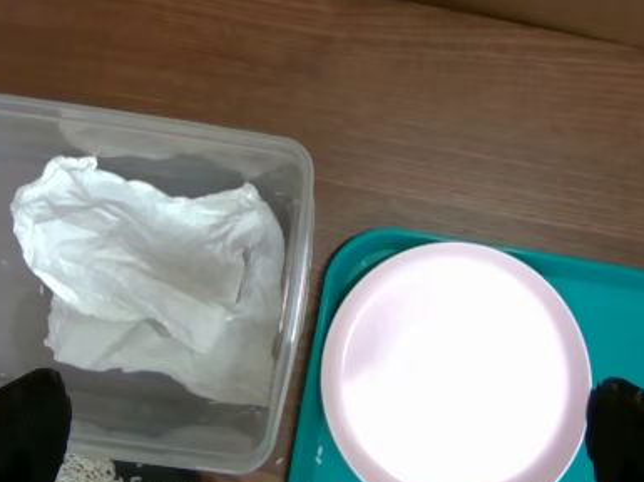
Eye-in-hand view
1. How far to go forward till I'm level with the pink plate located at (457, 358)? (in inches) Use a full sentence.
In the gripper's forward direction, the gap from the tips to the pink plate located at (457, 358) measures 9.3 inches.
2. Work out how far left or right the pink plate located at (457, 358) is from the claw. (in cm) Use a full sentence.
The side offset from the fingertips to the pink plate located at (457, 358) works out to 9.2 centimetres right.
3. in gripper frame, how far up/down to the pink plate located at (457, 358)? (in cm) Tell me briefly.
Shift 20.0 centimetres down.
